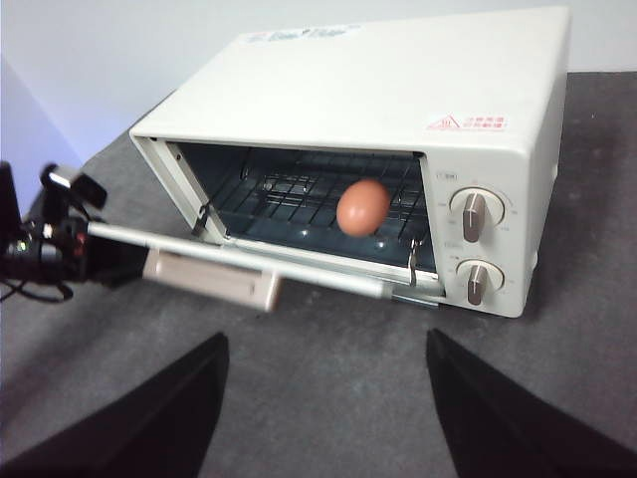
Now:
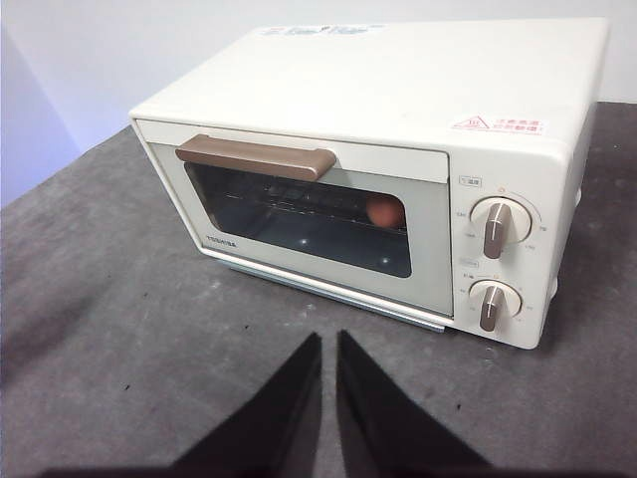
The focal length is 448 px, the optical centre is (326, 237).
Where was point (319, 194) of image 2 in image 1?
[315, 187]
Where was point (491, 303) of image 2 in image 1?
[475, 280]
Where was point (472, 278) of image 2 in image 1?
[458, 259]
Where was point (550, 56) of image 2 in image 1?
[515, 49]
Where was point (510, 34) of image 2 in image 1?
[478, 27]
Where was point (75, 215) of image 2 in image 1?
hidden
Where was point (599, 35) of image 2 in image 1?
[560, 24]
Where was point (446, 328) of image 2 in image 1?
[440, 304]
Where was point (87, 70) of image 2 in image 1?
[77, 77]
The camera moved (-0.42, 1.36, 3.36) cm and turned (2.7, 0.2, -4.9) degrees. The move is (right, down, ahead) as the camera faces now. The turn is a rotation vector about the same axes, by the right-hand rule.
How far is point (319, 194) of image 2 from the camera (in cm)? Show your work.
Match in image 1: (315, 187)
Lens distortion: small
With the camera's turn undone = (315, 187) rotated by (-2.7, -0.2, 4.9) degrees = (317, 207)
Parallax in y = 207 − 194 = 13 px
Pixels from centre = 207 − 237 = -30 px
Depth = (focal length × move down − pixels from centre × move ahead) ÷ parallax = (448 × 1.36 − (-30) × 3.36) ÷ 13 = (609.28 − (-100.8)) ÷ 13 = 710.08 ÷ 13 = 54.6 cm
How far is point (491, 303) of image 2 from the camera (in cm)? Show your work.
Match in image 1: (475, 280)
Lens distortion: small
With the camera's turn undone = (475, 280) rotated by (-2.7, -0.2, 4.9) degrees = (469, 314)
Parallax in x = 469 − 491 = -22 px
Pixels from centre = 469 − 326 = 143 px
Depth = (focal length × move right − pixels from centre × move ahead) ÷ parallax = (448 × (-0.42) − 143 × 3.36) ÷ (-22) = (-188.16 − 480.48) ÷ (-22) = -668.64 ÷ (-22) = 30.4 cm
